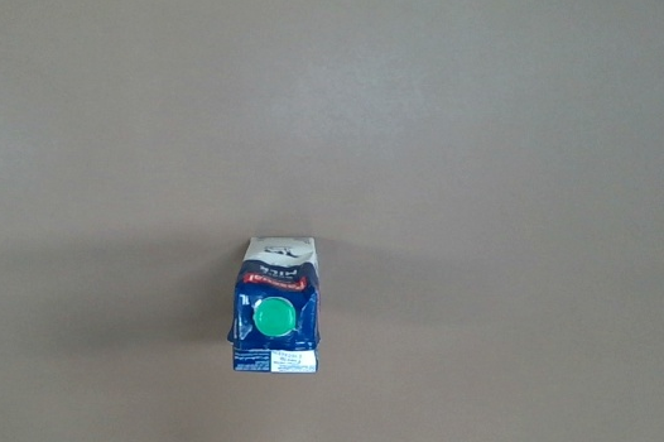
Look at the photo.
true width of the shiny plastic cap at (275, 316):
0.035 metres.
